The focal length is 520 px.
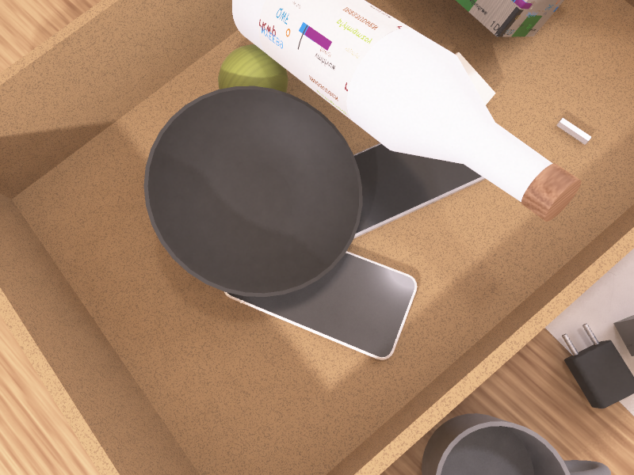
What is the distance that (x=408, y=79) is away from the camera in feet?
1.077

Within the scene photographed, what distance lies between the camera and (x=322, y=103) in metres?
0.506

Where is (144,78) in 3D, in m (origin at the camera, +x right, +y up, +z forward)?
(-0.165, 0.152, 0.500)

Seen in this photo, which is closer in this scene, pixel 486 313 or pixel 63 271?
pixel 486 313

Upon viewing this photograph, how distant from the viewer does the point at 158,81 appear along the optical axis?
1.693ft

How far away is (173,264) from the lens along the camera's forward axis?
1.563 feet

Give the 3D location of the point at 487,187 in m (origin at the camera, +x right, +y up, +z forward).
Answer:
(0.154, 0.045, 0.471)

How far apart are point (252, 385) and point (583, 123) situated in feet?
1.246

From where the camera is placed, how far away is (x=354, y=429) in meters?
0.428

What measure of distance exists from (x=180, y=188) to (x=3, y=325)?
21.6 cm

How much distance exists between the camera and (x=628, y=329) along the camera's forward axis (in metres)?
0.415

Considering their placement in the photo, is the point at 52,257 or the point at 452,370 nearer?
the point at 452,370

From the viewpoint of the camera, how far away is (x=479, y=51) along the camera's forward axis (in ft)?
1.662

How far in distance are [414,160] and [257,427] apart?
270mm

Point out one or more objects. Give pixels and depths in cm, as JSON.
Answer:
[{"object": "bottle", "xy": [401, 91], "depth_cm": 33.0}, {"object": "bowl", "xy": [253, 191], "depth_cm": 46.3}, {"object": "plug", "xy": [600, 371], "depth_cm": 40.5}]

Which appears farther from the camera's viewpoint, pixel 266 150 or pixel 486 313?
pixel 266 150

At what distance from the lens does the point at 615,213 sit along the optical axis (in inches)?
17.94

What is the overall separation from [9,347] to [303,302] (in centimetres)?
27.3
